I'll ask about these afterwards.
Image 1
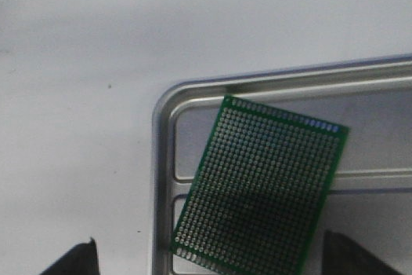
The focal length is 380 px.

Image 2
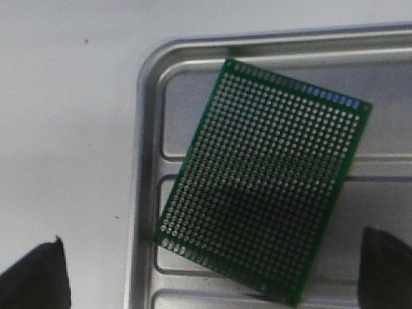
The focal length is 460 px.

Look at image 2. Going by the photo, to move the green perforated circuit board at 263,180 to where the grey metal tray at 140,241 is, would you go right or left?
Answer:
Left.
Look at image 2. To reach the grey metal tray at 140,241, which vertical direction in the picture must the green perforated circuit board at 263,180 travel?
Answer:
Down.
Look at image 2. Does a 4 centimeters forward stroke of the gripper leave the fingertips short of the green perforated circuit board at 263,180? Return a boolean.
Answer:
True
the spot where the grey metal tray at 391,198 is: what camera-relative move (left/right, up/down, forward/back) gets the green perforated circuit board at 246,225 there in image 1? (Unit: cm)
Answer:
6.0 centimeters to the right / 1.4 centimeters up / 1.2 centimeters back.
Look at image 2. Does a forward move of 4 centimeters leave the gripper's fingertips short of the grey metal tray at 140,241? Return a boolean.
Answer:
True
